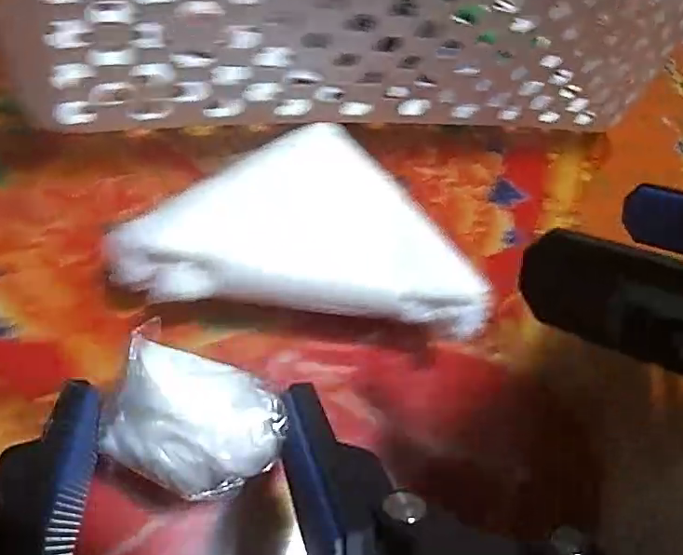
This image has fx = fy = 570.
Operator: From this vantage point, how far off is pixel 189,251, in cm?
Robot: Approximately 13.8 cm.
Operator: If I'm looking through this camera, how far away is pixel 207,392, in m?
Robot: Depth: 0.111 m.
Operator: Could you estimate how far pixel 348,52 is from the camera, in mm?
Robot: That's 163 mm.
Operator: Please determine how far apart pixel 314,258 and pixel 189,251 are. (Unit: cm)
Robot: Looks like 3.2 cm.
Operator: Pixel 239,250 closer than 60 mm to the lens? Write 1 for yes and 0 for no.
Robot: 0
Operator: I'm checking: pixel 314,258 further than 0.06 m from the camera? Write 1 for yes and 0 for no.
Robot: 1
